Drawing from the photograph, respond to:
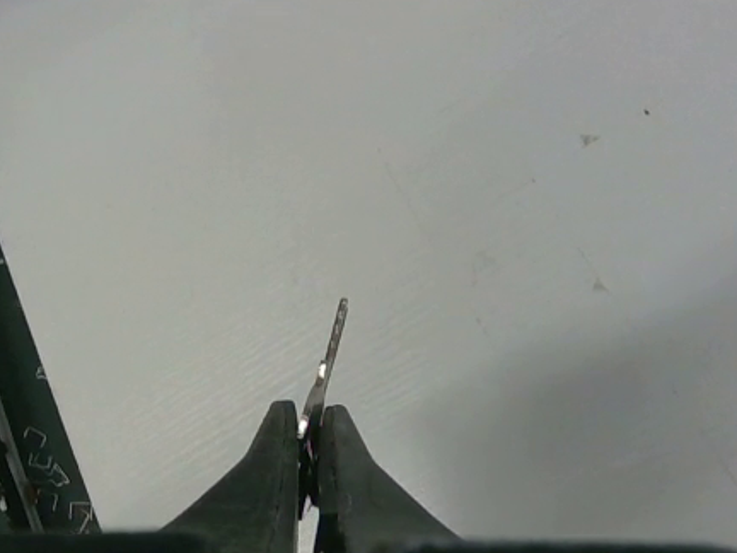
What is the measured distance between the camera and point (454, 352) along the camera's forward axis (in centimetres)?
27.0

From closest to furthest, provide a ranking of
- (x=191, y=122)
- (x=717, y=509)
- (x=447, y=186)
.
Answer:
(x=717, y=509) → (x=447, y=186) → (x=191, y=122)

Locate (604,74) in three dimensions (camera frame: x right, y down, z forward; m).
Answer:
(0.096, -0.082, 0.288)

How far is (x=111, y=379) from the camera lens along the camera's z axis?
0.996 ft

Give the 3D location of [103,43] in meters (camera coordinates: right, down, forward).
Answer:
(-0.143, -0.125, 0.359)

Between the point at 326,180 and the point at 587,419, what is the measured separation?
0.489ft

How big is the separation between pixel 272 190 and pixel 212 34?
95 millimetres

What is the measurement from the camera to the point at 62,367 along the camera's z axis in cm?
31.2

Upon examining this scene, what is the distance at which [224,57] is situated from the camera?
0.337 m

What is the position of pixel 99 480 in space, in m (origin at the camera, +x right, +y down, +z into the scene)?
(-0.123, 0.093, 0.291)

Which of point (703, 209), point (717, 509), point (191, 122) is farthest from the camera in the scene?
point (191, 122)

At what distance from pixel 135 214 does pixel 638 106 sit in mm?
229

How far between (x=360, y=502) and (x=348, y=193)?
22.3 cm

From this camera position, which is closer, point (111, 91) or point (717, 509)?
point (717, 509)

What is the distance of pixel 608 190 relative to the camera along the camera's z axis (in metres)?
0.274

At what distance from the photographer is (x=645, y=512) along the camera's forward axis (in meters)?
0.238

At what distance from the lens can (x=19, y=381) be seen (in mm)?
335

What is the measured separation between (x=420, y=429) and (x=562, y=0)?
192 millimetres

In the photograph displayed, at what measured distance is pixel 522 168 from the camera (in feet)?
0.936

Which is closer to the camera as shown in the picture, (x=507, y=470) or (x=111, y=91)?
(x=507, y=470)

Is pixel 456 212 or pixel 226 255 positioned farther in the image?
pixel 226 255

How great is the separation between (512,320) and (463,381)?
3.1 centimetres

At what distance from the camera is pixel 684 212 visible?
0.870 ft
